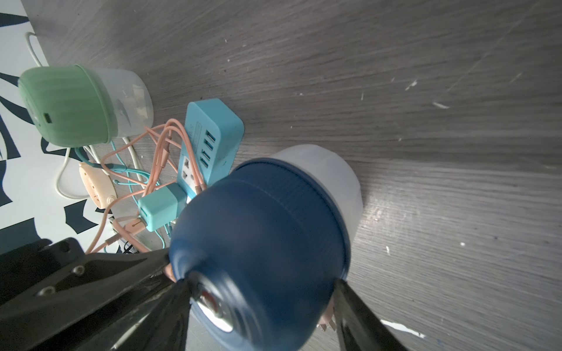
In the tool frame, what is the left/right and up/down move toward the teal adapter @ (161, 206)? To center the teal adapter @ (161, 206) on the tool axis, the gripper moves 123 mm left and 37 mm down.
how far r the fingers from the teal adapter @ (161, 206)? Approximately 175 mm.
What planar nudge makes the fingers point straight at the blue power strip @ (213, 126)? Move 53 mm left and 47 mm up to align with the blue power strip.
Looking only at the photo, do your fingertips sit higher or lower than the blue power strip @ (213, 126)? In the photo, the fingertips appear lower than the blue power strip @ (213, 126).
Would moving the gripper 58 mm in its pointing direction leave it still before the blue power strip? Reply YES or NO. YES.
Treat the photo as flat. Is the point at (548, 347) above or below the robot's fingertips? The point at (548, 347) appears below the robot's fingertips in the photo.
